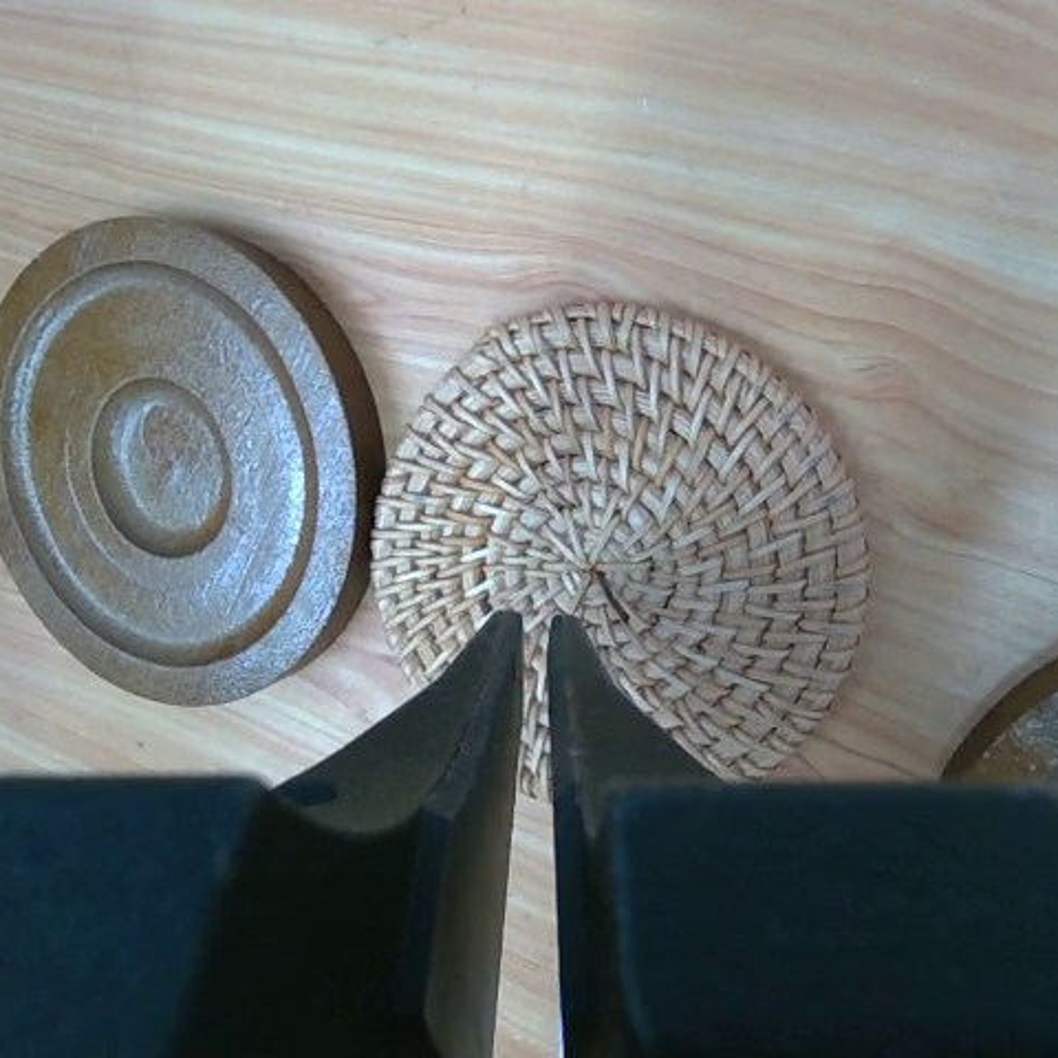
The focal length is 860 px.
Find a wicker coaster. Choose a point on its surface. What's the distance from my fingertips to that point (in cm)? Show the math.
Where the fingertips would meet: at (533, 636), depth ≈ 14.9 cm
Wicker coaster: at (622, 541), depth ≈ 16.1 cm
Forward = object depth − fingertip depth = 16.1 − 14.9 = 1.2 cm
Right of the fingertips ≈ 1.6 cm
Down from the fingertips ≈ -1.6 cm
Straight-line distance = √(forward² + right² + down²) = √(1.2² + 1.6² + (-1.6)²) = 2.6 cm
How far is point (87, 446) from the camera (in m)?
0.199
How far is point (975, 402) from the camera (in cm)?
14.0
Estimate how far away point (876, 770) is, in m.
0.157
